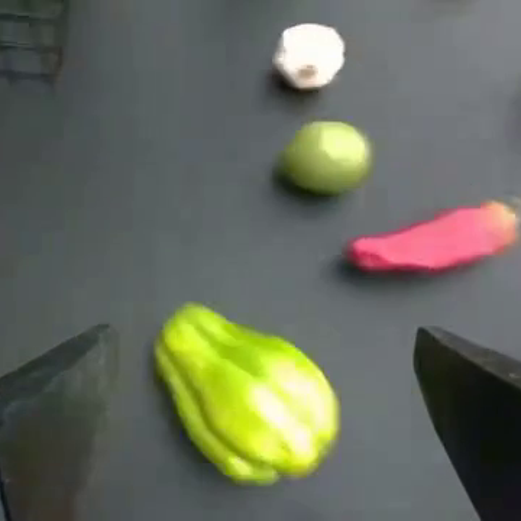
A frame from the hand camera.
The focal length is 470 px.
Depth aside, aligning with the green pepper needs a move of 0.2cm left and 7.6cm down.
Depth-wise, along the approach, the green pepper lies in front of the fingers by 8.7cm.
